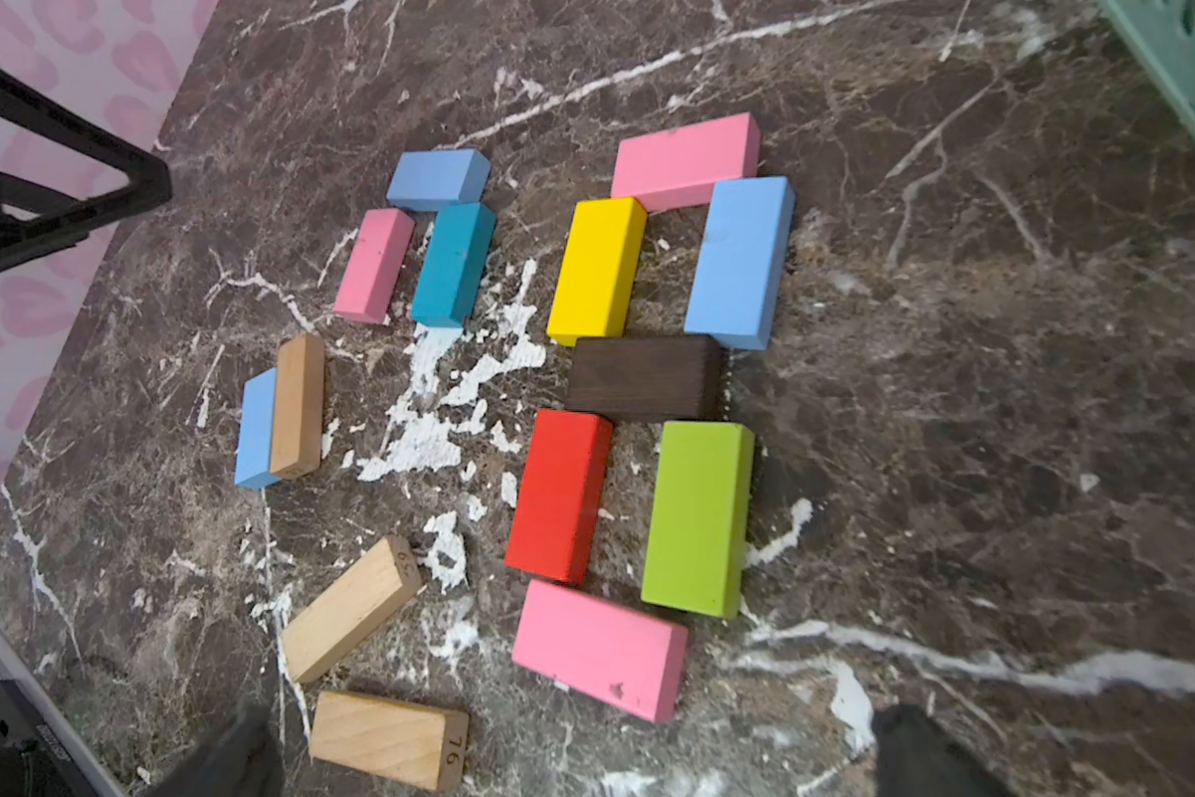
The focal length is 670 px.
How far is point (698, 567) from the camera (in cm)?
22.4
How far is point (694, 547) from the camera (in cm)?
22.7
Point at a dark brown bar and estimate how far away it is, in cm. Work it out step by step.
Position in the image: (648, 374)
Edge pixels: (568, 378), (723, 378)
Span in the image = 723 − 568 = 155 px
Real span ≈ 6.3 cm
Distance = focal length × real span / span in the image = 670 × 6.3 / 155 = 27.2 cm
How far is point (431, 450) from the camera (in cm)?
32.8
